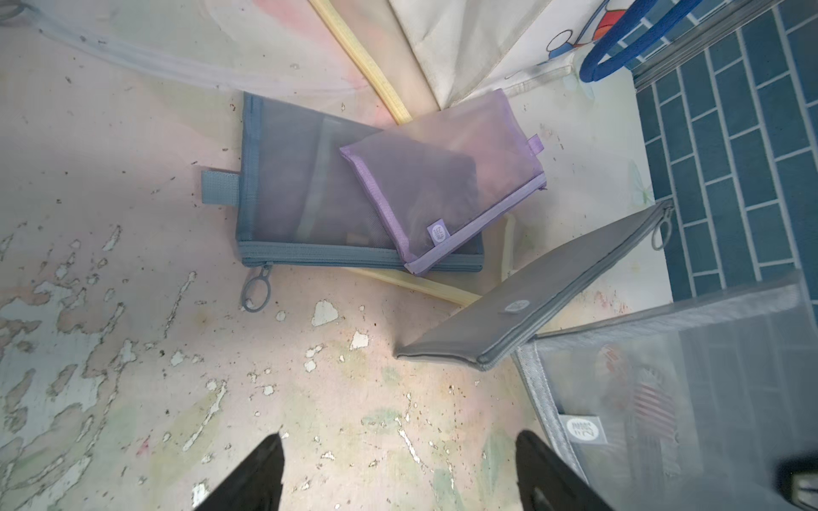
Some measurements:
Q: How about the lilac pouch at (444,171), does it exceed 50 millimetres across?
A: yes
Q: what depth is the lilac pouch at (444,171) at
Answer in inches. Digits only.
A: 11.0
